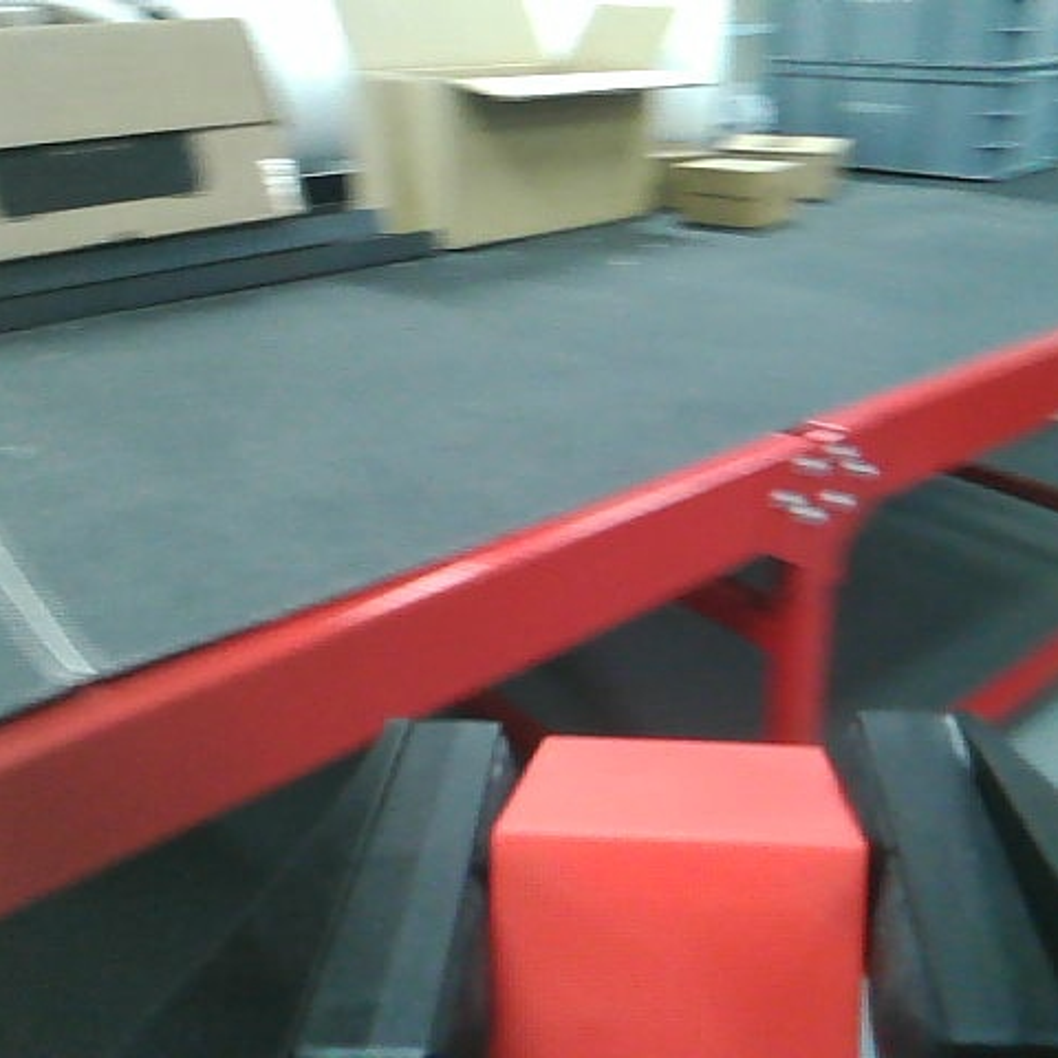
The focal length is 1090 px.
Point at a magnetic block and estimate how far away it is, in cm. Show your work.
Position in the image: (677, 898)
Edges: (492, 898), (865, 898)
Span in pixels = 865 - 492 = 373 px
Actual span ≈ 3.2 cm
Distance from the camera = focal length * actual span / span in pixels = 1090 * 3.2 / 373 = 9.4 cm
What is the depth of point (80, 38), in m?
1.405
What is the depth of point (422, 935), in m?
0.082
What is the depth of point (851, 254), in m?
1.608
